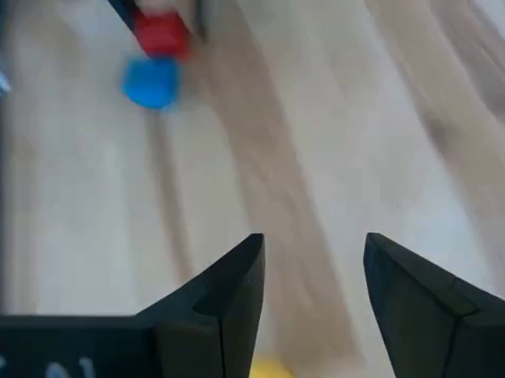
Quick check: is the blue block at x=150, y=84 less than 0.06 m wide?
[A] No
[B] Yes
[B] Yes
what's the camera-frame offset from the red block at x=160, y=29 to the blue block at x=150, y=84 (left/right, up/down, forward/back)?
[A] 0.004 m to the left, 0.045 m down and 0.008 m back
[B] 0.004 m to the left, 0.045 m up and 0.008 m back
[A] 0.004 m to the left, 0.045 m down and 0.008 m back
